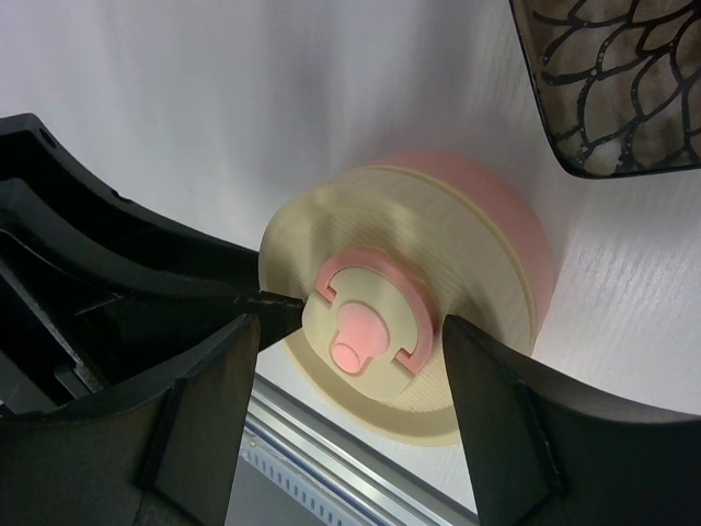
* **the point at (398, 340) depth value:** 16.0 cm
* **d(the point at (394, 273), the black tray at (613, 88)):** 8.9 cm
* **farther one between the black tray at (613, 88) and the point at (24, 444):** the black tray at (613, 88)
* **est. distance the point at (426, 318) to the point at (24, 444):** 11.9 cm
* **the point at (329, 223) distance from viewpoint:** 16.1 cm
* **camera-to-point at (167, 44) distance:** 26.4 cm
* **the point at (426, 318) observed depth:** 14.8 cm
